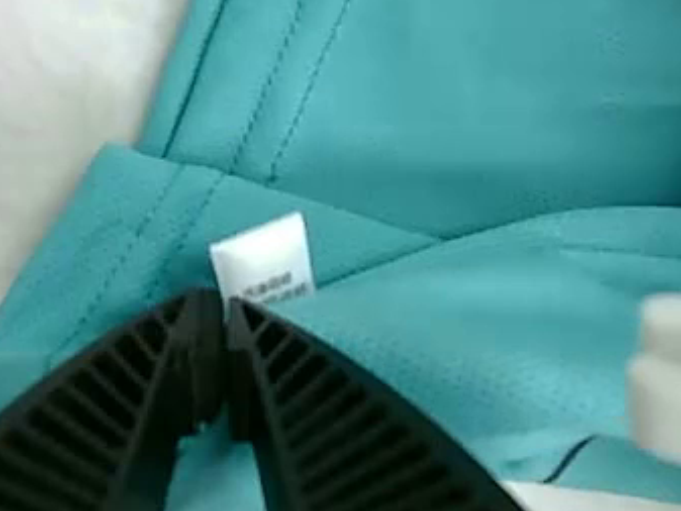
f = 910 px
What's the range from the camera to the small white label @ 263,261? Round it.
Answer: 16 centimetres
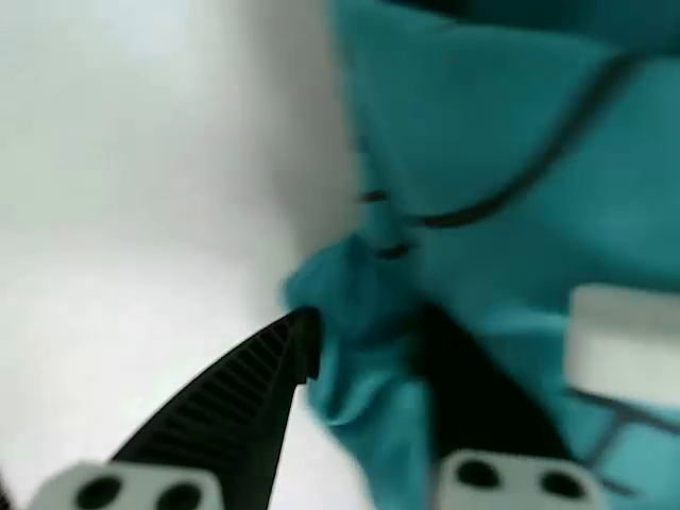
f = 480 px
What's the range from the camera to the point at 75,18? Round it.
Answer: 13 centimetres
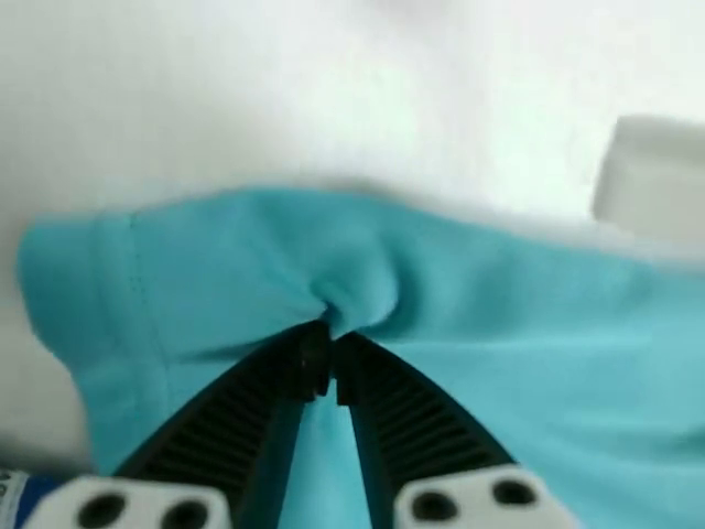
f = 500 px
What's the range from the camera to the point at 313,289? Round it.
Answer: 13 centimetres
